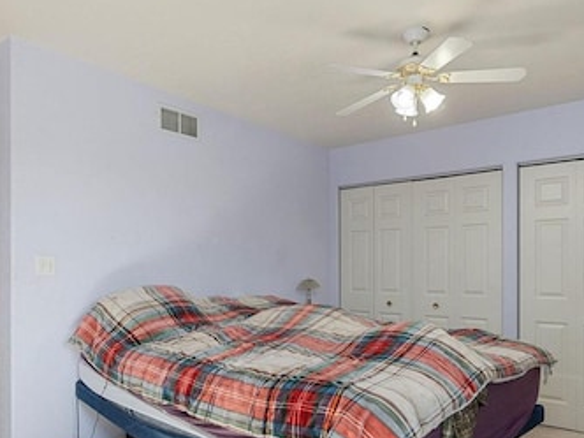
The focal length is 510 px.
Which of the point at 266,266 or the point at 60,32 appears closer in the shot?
the point at 60,32

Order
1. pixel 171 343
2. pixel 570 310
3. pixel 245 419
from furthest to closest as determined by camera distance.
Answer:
1. pixel 570 310
2. pixel 171 343
3. pixel 245 419

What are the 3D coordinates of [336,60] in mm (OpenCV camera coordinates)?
(251, -921, 3250)

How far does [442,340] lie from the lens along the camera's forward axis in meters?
2.23

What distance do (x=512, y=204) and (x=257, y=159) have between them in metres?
2.10

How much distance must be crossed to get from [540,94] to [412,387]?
2810 mm

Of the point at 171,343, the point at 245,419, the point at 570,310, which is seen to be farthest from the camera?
the point at 570,310

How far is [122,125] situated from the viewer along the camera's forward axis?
3.40 metres

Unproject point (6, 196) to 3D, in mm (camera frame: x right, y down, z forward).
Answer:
(-1615, -122, 2799)

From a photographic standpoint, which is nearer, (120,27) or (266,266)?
(120,27)

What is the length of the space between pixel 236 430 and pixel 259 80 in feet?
7.82

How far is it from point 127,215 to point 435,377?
2261 mm

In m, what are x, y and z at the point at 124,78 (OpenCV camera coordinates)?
(-1.12, -0.90, 3.44)

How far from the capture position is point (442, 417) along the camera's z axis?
6.03ft

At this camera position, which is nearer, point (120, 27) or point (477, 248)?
point (120, 27)

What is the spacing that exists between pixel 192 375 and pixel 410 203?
10.3 ft

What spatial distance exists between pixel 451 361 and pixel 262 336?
1066 mm

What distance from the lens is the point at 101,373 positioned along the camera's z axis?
2.67 m

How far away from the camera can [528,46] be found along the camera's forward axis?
313cm

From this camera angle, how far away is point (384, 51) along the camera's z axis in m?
3.13

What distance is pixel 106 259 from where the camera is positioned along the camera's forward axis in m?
3.20

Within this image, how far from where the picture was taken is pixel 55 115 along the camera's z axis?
302 cm

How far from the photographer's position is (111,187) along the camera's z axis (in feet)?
10.8
